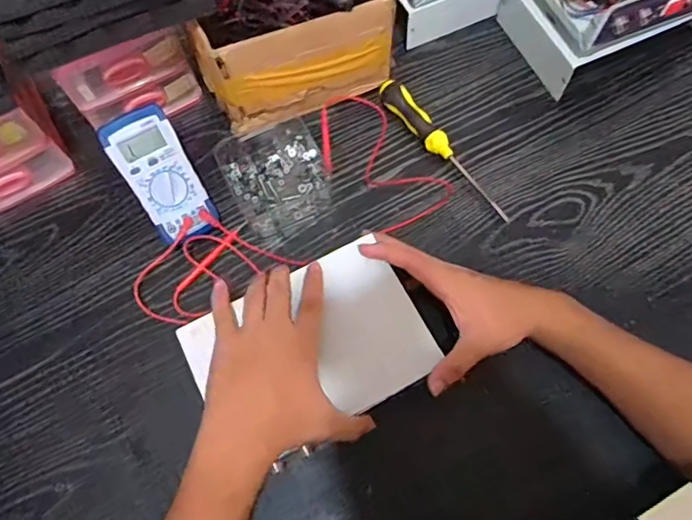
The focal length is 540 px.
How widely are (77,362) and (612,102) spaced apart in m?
0.664

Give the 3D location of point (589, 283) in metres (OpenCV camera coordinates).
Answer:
(0.258, 0.025, 0.573)

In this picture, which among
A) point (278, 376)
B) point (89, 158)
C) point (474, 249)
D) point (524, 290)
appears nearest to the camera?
point (278, 376)

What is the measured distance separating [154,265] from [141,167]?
10.2cm

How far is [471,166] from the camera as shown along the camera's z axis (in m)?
0.621

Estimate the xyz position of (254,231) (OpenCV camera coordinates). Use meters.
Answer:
(-0.100, -0.031, 0.592)

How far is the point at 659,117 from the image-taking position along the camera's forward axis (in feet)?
2.066

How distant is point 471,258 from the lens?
1.912ft

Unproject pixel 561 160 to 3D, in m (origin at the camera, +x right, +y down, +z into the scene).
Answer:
(0.246, -0.113, 0.618)

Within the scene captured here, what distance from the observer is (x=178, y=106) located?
66.2 centimetres

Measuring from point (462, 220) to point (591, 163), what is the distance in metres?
0.168

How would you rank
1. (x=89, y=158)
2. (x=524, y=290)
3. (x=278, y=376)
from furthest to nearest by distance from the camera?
1. (x=89, y=158)
2. (x=524, y=290)
3. (x=278, y=376)

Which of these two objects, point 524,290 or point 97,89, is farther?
point 97,89

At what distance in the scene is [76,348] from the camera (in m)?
0.563

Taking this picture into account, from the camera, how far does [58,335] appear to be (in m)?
0.567

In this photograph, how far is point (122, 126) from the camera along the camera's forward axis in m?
0.534

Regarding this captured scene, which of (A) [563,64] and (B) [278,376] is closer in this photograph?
(B) [278,376]

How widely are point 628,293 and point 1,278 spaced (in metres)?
0.667

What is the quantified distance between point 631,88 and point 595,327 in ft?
1.098

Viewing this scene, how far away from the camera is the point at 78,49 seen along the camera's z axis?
492 millimetres

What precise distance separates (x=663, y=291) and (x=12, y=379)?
2.218 ft

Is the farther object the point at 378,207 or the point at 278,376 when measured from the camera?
the point at 378,207

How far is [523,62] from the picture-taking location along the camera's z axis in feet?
2.220
